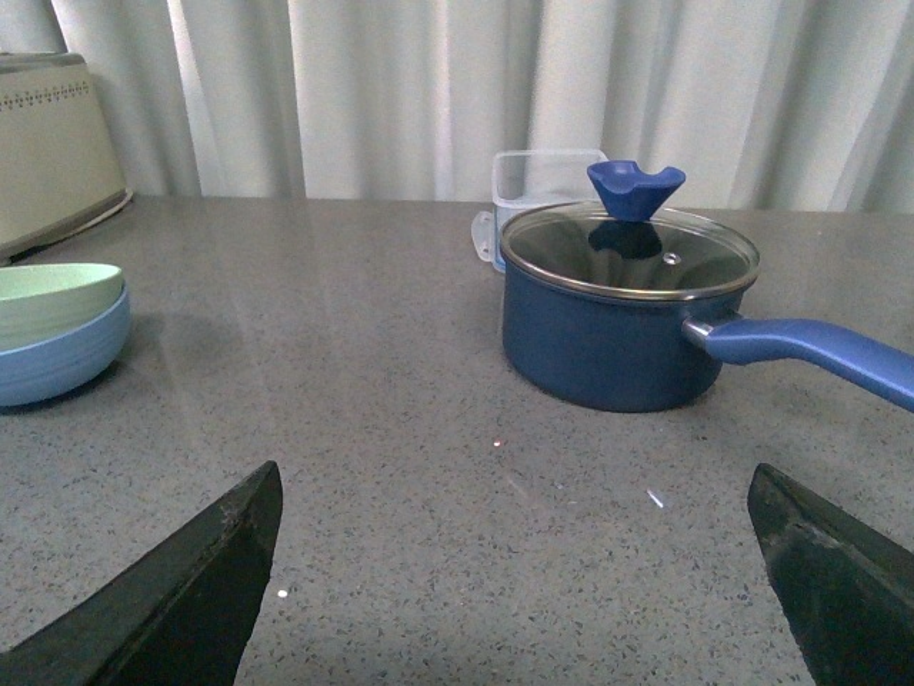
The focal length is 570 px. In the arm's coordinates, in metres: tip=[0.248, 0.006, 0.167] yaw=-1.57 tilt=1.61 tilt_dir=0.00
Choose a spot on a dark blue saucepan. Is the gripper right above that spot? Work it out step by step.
Dark blue saucepan: at (617, 323)
Spot straight below the gripper: below the picture
Gap right in the picture ≈ 0.083 m
Gap up in the picture ≈ 0.223 m
Picture right, in the arm's axes = (cos(yaw), sin(yaw)) = (cos(-1.57), sin(-1.57)) = (0.001, -1.000)
Picture up, in the arm's axes = (-sin(yaw), cos(yaw)) = (1.000, 0.001)
Move = gap right × picture right + gap up × picture up = 0.083 × (0.001, -1.000) + 0.223 × (1.000, 0.001) = (0.223, -0.083) m
Goal = tip + move = (0.248, 0.006) + (0.223, -0.083) = (0.471, -0.077) m
Length of the move = √(0.223² + (-0.083)²) = 0.238 m
Lined up (within 0.02 m)? 0.238 ≥ 0.02, so no
